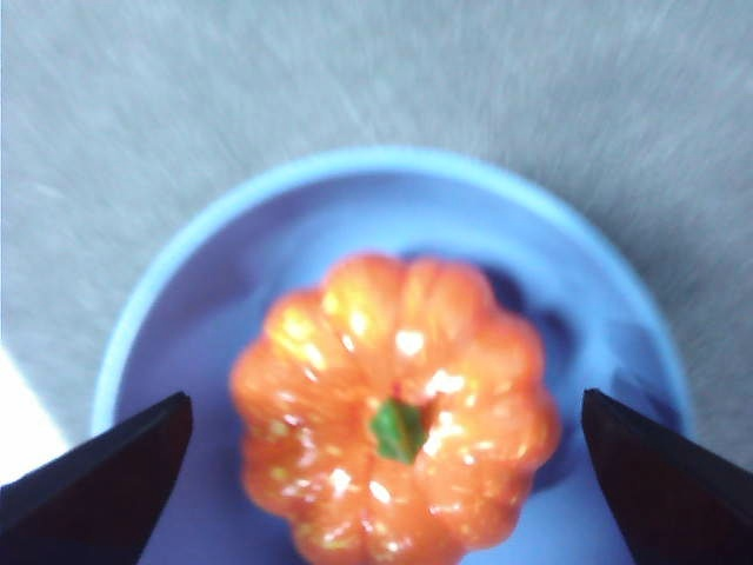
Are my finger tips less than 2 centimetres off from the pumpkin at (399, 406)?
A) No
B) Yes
B

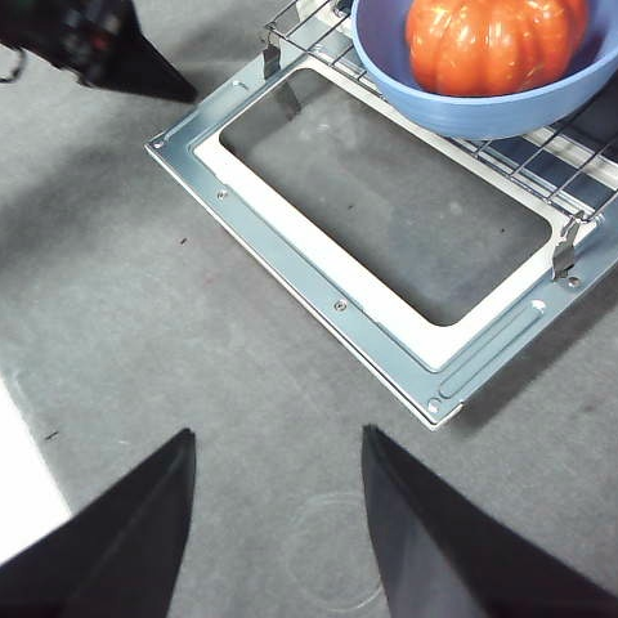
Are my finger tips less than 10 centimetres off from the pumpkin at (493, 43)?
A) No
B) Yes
A

